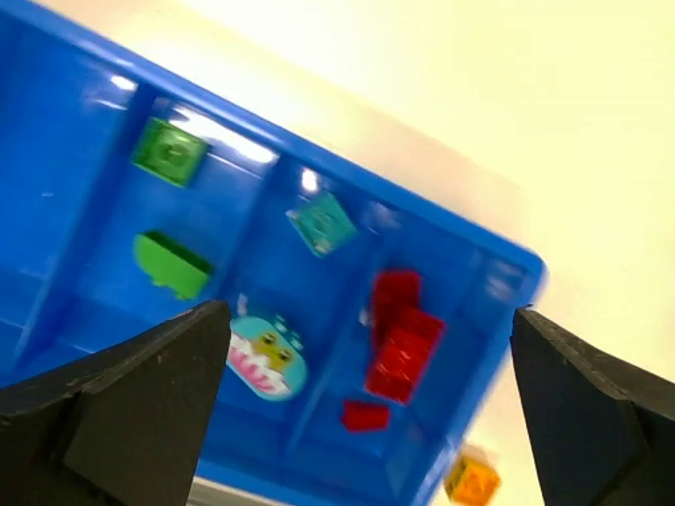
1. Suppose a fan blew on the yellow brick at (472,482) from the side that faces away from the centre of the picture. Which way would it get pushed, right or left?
left
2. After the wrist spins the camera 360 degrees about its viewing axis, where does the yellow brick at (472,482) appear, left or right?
right
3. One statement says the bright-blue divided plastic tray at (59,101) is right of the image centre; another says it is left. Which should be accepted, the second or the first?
the second
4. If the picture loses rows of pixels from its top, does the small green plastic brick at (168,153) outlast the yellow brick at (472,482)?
no
